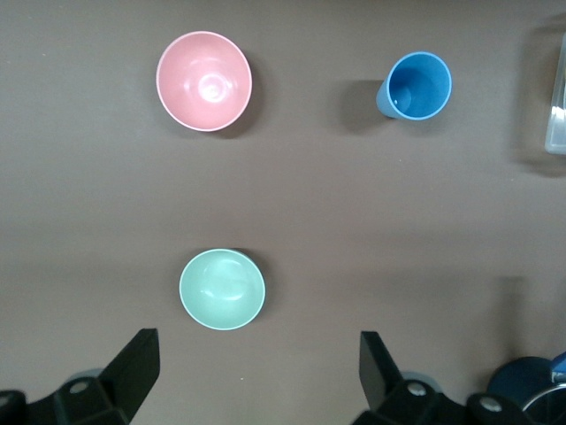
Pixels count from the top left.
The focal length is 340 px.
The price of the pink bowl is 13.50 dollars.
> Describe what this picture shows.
A pink bowl, a mint green bowl and a blue cup sit on a plain greyish surface, with black gripper parts at the bottom and other items partly visible at the right edge.
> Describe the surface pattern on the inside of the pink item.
Plain and glossy, no pattern
> Is the green bowl at (222, 289) left or right of the gripper, and by how much? No need to be exact.
92 mm left.
> Tell me how much farther the gripper must advance to line up with the green bowl at (222, 289). No need to be exact.
Around 408 mm.
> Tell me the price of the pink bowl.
13.50 dollars
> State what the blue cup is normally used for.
It is normally used for holding drinks.
